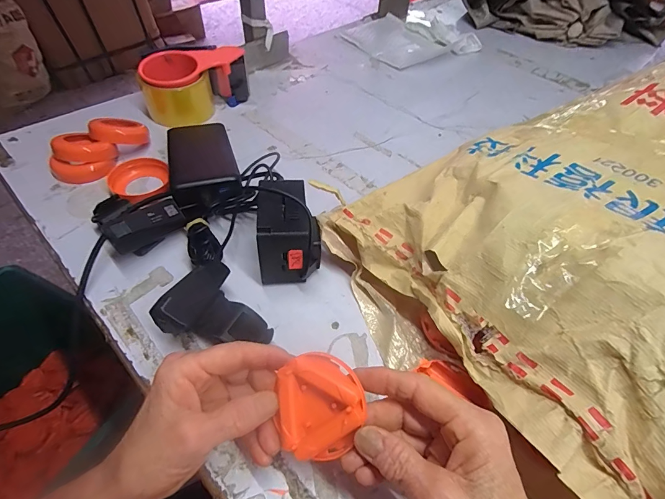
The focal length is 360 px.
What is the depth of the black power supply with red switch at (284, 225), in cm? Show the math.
Edges: (284, 180), (289, 284)
Actual size ≈ 10.0 cm
Size in pixels = √((289 − 284)² + (284 − 180)²) = 104 px
Depth = focal length × actual size / size in pixels = 360 × 10.0 / 104 = 34.6 cm
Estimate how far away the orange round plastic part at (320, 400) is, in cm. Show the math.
Edges: (320, 352), (320, 461)
Actual size ≈ 7.0 cm
Size in pixels = 461 − 352 = 109 px
Depth = focal length × actual size / size in pixels = 360 × 7.0 / 109 = 23.1 cm
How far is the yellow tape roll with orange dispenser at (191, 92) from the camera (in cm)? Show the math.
Edges: (139, 85), (247, 86)
Actual size ≈ 15.4 cm
Size in pixels = √((247 − 139)² + (86 − 85)²) = 108 px
Depth = focal length × actual size / size in pixels = 360 × 15.4 / 108 = 51.3 cm
